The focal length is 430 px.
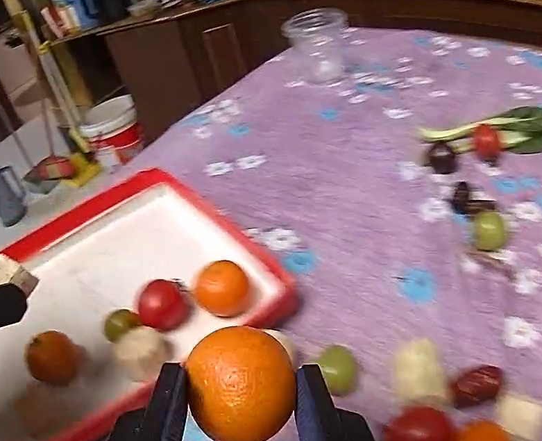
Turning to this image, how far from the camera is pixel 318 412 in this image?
92 millimetres

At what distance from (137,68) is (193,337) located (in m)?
1.58

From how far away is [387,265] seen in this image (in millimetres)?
278

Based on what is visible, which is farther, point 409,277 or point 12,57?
point 12,57

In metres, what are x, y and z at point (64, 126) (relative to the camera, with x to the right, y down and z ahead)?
(-1.106, -0.538, 2.091)

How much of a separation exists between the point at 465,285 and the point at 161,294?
0.19m

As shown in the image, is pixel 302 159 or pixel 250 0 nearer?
pixel 302 159

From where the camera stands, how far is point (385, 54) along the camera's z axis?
57.6 centimetres

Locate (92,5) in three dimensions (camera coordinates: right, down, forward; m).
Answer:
(-0.687, -0.885, 1.452)

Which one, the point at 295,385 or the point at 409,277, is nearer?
the point at 295,385

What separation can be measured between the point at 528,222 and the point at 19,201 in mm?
2246

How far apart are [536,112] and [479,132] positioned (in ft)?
0.33

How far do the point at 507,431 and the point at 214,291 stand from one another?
0.596 ft

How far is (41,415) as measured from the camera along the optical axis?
0.21 meters

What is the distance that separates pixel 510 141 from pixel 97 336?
15.19 inches

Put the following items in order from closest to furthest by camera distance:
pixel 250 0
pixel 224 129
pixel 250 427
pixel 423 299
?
pixel 250 427
pixel 423 299
pixel 224 129
pixel 250 0

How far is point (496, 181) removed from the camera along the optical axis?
0.32m

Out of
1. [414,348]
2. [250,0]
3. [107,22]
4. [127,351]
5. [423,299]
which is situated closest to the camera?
[414,348]

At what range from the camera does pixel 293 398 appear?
114mm

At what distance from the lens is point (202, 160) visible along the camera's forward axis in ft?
1.42

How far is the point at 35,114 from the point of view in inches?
129.21

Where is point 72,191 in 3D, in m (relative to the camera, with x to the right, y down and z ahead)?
(-1.024, -0.170, 2.051)

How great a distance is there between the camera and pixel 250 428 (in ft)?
0.34
